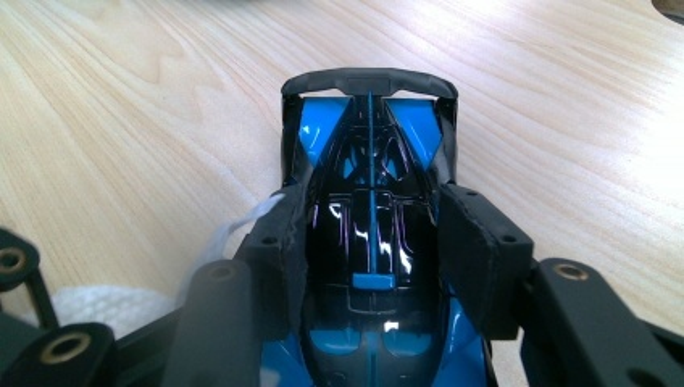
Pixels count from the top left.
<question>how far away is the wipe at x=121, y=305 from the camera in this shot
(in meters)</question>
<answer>0.125 m</answer>
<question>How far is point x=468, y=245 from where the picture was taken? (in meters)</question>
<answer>0.076 m</answer>
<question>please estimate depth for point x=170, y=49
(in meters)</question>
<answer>0.203 m</answer>
